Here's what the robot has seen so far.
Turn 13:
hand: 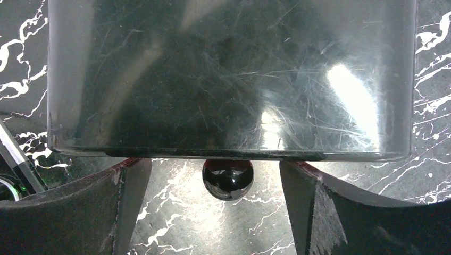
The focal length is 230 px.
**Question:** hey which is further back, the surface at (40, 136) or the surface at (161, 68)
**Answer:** The surface at (40, 136).

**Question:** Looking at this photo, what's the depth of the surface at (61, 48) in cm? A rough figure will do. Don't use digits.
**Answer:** Ten centimetres.

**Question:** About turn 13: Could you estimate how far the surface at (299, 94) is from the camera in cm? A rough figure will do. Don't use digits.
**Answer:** Ten centimetres.

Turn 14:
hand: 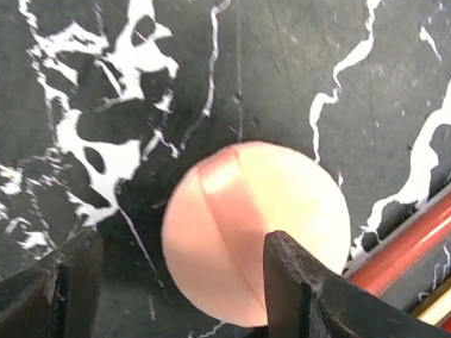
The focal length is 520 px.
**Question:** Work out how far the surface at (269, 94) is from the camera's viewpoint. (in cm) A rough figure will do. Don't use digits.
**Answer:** Sixteen centimetres.

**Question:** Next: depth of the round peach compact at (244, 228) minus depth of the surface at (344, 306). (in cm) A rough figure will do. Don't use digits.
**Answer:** Seven centimetres.

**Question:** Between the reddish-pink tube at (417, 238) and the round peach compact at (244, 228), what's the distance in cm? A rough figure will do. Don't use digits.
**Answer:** Six centimetres.

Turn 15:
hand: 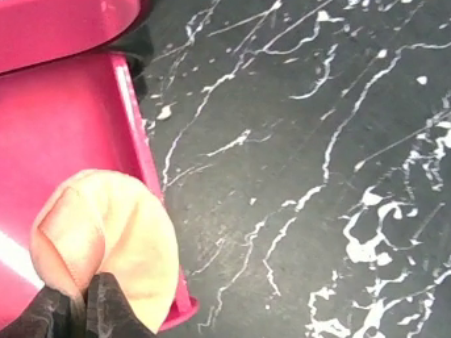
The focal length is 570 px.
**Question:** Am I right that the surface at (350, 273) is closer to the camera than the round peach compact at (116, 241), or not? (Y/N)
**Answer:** N.

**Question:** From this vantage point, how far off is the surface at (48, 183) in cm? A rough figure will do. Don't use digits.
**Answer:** Twenty-five centimetres.

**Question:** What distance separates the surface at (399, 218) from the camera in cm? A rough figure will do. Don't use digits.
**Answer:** Thirty-four centimetres.

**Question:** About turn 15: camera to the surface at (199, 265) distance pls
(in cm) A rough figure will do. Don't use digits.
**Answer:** Thirty-two centimetres.

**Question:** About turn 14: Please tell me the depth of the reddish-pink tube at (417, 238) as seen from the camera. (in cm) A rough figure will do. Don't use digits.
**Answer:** Sixteen centimetres.

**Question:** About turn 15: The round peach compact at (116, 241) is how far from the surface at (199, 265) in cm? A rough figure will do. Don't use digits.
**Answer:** Nineteen centimetres.

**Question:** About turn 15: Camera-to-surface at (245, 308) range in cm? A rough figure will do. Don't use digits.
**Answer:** Thirty-two centimetres.

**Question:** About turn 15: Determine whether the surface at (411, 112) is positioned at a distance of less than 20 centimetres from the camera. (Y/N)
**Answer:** N.

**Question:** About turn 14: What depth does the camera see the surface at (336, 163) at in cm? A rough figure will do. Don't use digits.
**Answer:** Seventeen centimetres.

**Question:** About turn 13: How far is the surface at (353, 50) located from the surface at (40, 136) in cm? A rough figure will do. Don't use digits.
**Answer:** Thirty-five centimetres.

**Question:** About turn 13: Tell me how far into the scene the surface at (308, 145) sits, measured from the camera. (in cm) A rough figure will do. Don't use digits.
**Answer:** Ten centimetres.

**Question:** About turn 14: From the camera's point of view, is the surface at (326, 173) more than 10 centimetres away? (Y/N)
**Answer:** Y.

